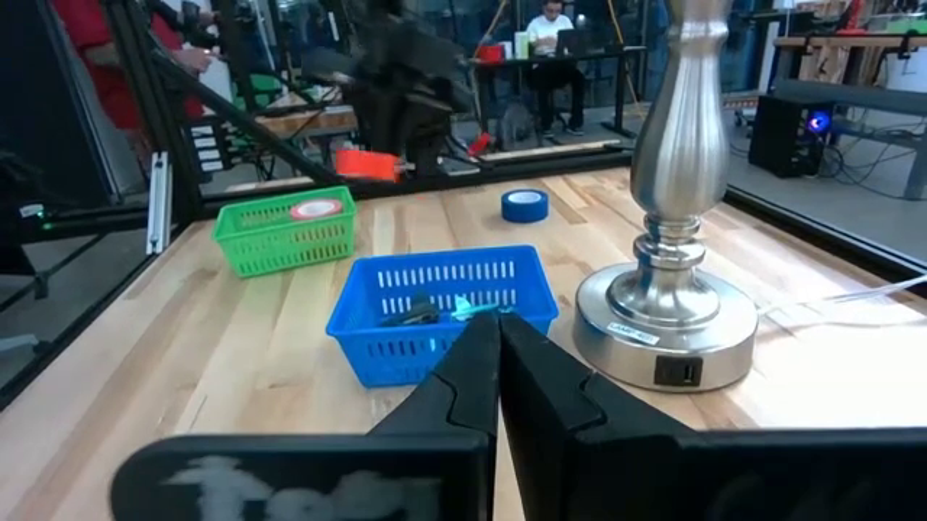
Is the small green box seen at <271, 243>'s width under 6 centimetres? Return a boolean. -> false
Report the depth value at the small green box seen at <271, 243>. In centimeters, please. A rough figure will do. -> 50
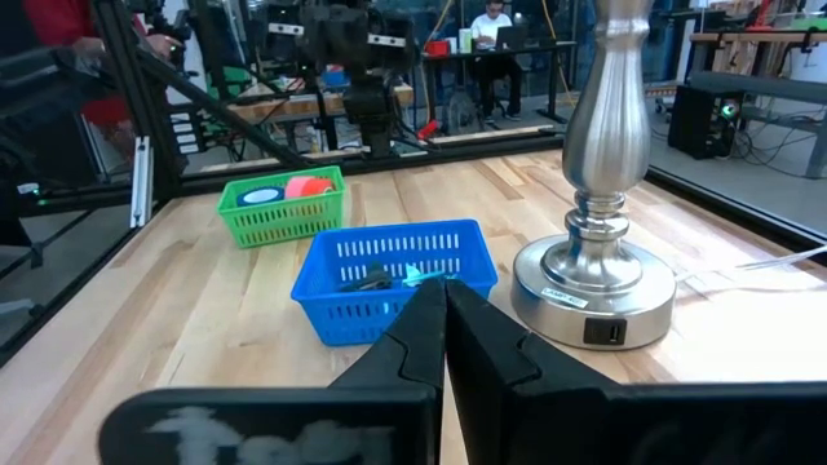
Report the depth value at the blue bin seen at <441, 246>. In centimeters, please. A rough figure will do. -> 41
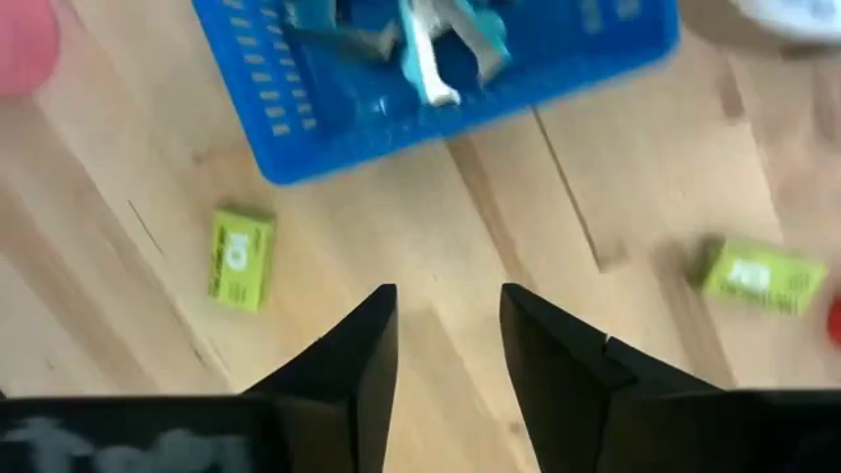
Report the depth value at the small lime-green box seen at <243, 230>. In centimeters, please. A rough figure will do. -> 23
